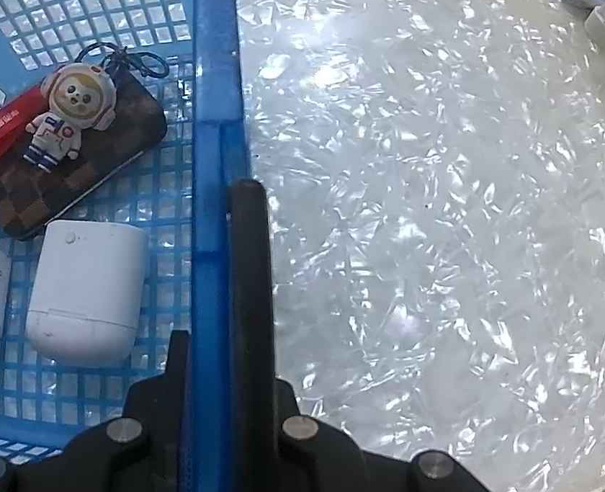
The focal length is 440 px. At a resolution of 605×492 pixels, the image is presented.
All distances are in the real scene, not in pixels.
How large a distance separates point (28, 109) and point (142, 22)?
0.089 meters

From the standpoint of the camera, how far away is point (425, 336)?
0.687 feet

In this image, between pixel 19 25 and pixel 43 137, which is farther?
pixel 19 25

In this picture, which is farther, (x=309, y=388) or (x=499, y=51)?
(x=499, y=51)

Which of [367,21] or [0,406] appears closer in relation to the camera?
[0,406]

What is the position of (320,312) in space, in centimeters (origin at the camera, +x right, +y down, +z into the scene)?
(0.9, 3.2, 21.1)

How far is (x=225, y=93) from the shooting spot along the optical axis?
8.2cm

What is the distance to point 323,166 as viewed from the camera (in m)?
0.232

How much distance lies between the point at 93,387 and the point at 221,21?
173 millimetres

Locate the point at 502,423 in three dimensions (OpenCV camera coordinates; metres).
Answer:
(0.107, 0.089, 0.198)

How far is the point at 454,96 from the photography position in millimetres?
249

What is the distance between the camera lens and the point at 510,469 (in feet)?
0.629

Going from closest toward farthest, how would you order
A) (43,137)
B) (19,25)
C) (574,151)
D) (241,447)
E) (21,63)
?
(241,447) → (43,137) → (19,25) → (21,63) → (574,151)

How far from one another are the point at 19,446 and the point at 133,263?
0.111 meters

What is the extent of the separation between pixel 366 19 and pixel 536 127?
0.130 m

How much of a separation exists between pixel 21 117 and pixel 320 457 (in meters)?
0.202

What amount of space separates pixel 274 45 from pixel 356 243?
13.4 centimetres

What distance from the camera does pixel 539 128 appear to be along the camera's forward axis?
0.810ft

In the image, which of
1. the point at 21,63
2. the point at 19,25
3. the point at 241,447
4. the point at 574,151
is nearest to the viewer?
the point at 241,447

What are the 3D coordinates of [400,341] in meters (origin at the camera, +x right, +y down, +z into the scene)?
(0.049, 0.046, 0.208)

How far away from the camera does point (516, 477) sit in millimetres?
190

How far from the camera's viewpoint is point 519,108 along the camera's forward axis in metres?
0.250

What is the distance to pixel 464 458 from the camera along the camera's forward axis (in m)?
0.194
